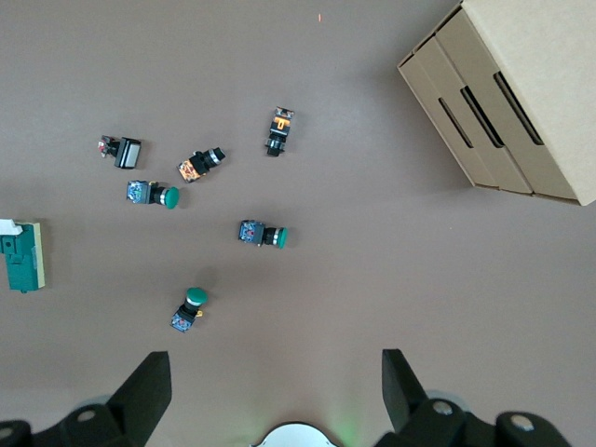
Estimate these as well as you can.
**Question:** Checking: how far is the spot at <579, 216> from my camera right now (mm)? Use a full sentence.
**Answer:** The image puts the spot at <579, 216> at a depth of 621 mm.

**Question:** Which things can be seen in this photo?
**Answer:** Small switch-like parts, a drawer cabinet, a green block-like part, black gripper fingers

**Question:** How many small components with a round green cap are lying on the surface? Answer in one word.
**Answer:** Three

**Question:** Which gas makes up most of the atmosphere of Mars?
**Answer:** Carbon dioxide

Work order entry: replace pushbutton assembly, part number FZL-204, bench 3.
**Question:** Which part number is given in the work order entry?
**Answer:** The part number given is FZL-204.

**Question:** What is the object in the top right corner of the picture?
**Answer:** A beige cabinet with drawers

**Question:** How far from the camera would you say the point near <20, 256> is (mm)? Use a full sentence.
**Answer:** Looking through the camera, the point near <20, 256> is about 612 mm away.

